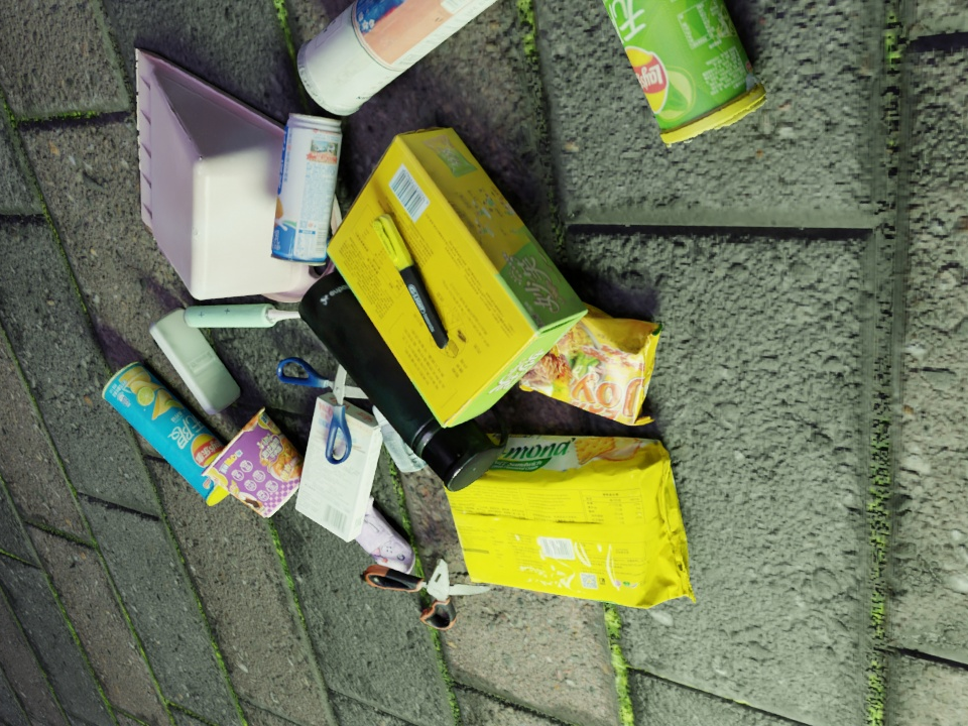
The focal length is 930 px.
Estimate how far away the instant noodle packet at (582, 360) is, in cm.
80.0
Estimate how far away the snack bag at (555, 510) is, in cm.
87.4
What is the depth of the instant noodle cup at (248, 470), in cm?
112.7
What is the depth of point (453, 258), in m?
0.768
